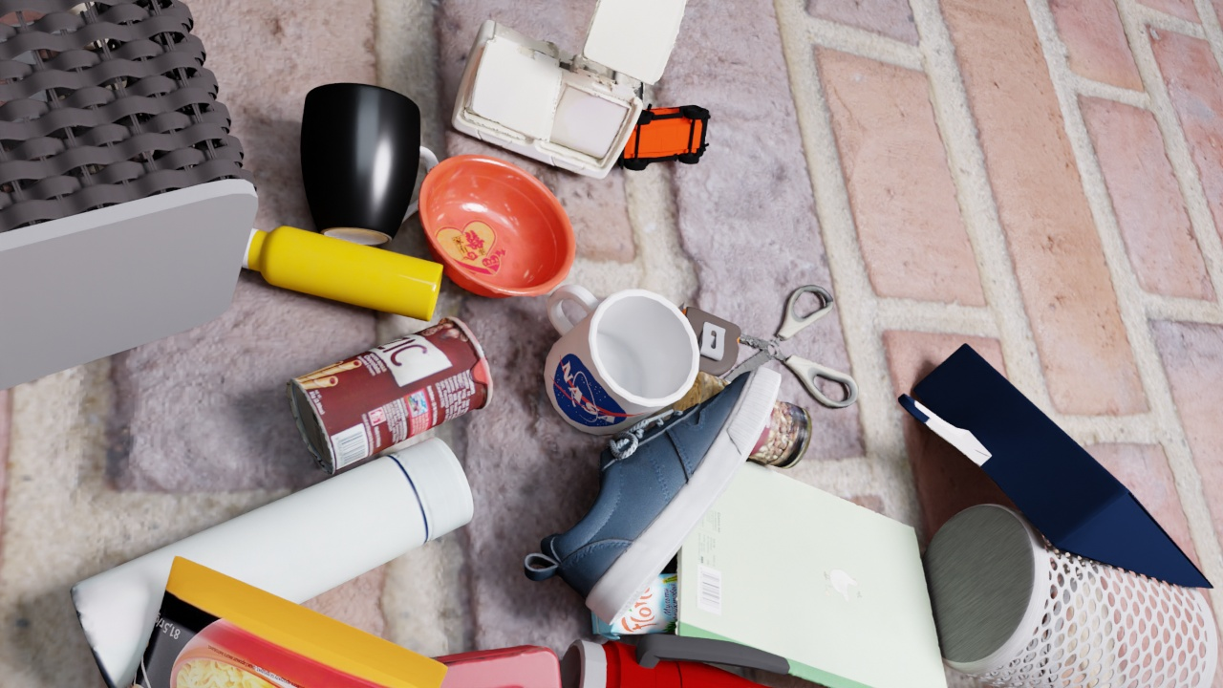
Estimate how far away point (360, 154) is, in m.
0.614
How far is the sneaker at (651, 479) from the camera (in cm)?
63.7
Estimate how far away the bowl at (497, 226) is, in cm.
68.5
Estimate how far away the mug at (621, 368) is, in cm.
67.9
